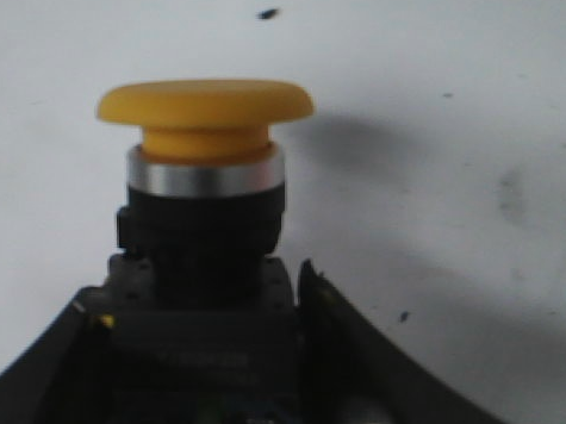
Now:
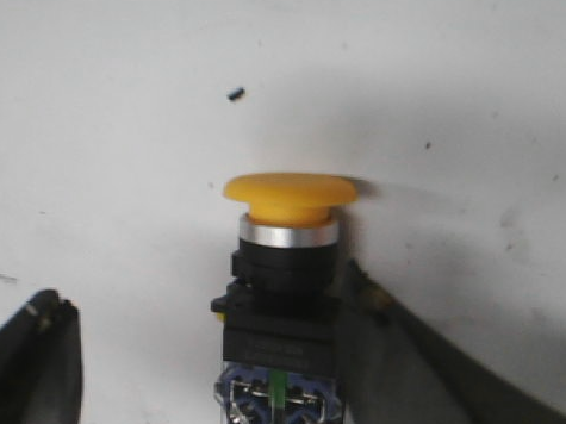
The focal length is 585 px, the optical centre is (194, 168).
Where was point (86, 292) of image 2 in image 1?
[68, 191]
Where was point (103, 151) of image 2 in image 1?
[110, 49]
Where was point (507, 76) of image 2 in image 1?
[537, 36]
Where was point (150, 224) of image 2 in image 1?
hidden
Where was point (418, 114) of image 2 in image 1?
[442, 61]
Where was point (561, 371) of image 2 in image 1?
[529, 333]
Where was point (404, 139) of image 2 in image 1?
[423, 84]
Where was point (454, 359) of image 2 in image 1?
on the gripper
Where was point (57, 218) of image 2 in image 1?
[50, 111]
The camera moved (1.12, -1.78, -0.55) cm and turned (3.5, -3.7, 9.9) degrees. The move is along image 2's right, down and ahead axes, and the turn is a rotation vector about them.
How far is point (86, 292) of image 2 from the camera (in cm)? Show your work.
Same point in image 1: (68, 191)
Lens distortion: small
Without the rotation = (68, 191) rotated by (-3.5, 3.7, -9.9) degrees = (115, 244)
Parallax in y = 244 - 292 = -48 px
Pixels from centre = 244 - 168 = 76 px
Depth = (focal length * move down - pixels from centre * move ahead) / parallax = (585 * (-1.78) - 76 * (-0.55)) / (-48) = (-1041.3 - (-41.8)) / (-48) = -999.5 / (-48) = 20.8 cm
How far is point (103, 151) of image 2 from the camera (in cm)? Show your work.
Same point in image 1: (110, 49)
Lens distortion: small
Without the rotation = (110, 49) rotated by (-3.5, 3.7, -9.9) degrees = (133, 99)
Parallax in y = 99 - 151 = -52 px
Pixels from centre = 99 - 168 = -69 px
Depth = (focal length * move down - pixels from centre * move ahead) / parallax = (585 * (-1.78) - (-69) * (-0.55)) / (-52) = (-1041.3 - 37.95) / (-52) = -1079.25 / (-52) = 20.8 cm
